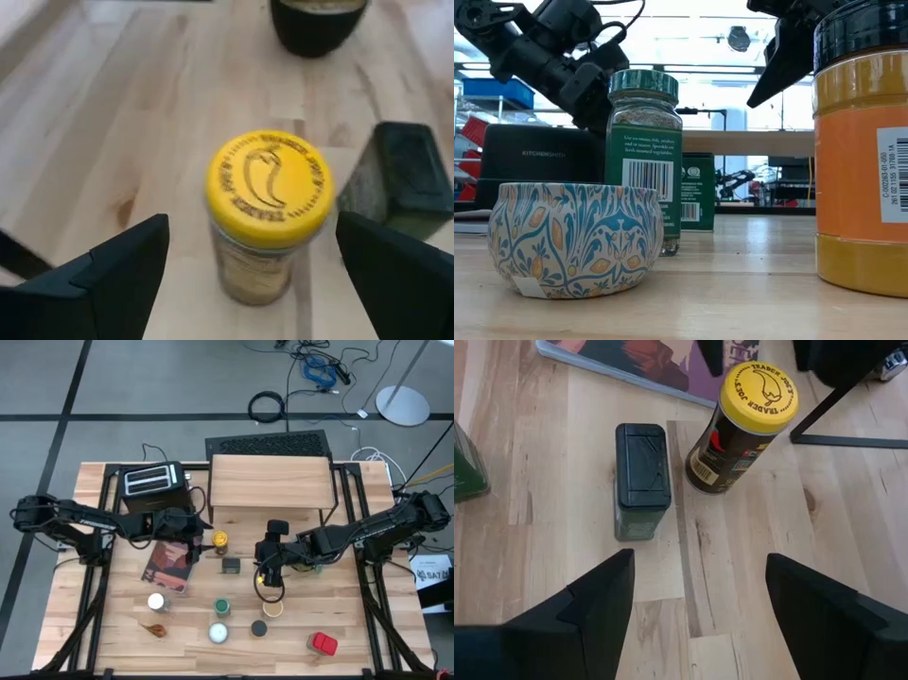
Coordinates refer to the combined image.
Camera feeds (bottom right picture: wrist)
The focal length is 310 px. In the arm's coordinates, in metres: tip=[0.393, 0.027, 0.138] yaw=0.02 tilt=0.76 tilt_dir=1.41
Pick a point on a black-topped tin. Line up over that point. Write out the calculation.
Black-topped tin: pixel (640, 479)
Spot straight below the gripper: (656, 603)
Gap right in the image ~ -0.022 m
Gap up in the image ~ 0.062 m
Image right, in the arm's axes = (cos(yaw), sin(yaw)) = (cos(0.02), sin(0.02)) = (1.000, 0.020)
Image up, in the arm's axes = (-sin(yaw), cos(yaw)) = (-0.020, 1.000)
Move = gap right * image right + gap up * image up = -0.022 * (1.000, 0.020) + 0.062 * (-0.020, 1.000) = (-0.023, 0.062) m
Goal = tip + move = (0.393, 0.027) + (-0.023, 0.062) = (0.370, 0.089) m
Length of the move = sqrt((-0.023)**2 + 0.062**2) = 0.066 m
Lined up before the move (within 0.02 m)? 0.066 >= 0.02, so no
